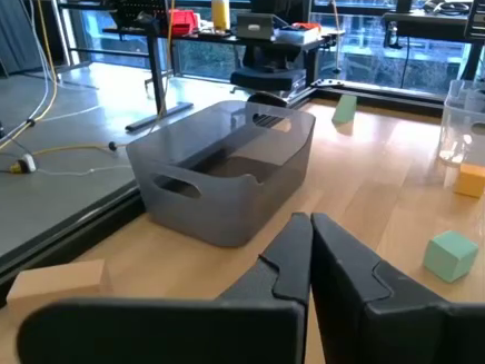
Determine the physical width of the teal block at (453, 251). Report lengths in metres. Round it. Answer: approximately 0.04 m
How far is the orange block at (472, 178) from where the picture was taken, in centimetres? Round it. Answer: approximately 44 cm
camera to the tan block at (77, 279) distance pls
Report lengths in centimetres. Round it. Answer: approximately 27 cm
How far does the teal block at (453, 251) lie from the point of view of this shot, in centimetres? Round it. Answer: approximately 31 cm
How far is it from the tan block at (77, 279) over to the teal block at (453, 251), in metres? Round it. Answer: approximately 0.30 m
